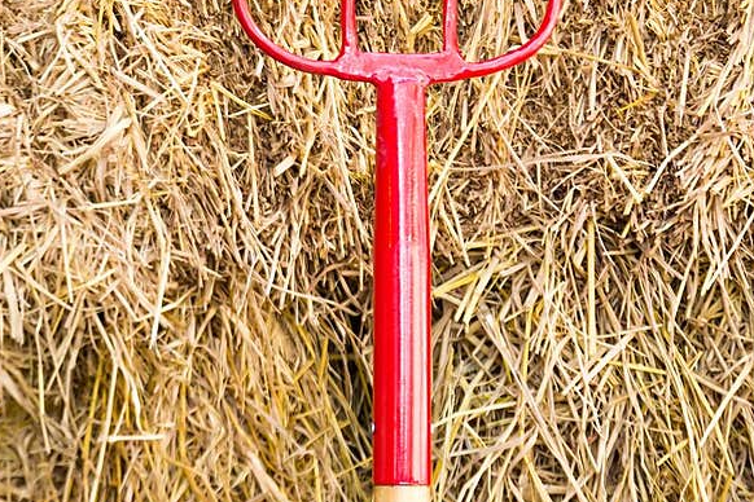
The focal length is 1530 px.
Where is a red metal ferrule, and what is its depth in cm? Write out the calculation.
Location: (403, 291)
Edge pixels: (399, 83), (403, 485)
Apparent span = √((403 - 399)² + (485 - 83)²) = 402 px
True span ≈ 24.1 cm
Depth = focal length · true span / apparent span = 1530 · 24.1 / 402 = 91.7 cm
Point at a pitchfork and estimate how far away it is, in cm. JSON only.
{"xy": [394, 388], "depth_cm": 91.0}
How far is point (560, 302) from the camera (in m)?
0.999
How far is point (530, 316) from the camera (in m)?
0.999
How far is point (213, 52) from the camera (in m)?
0.975
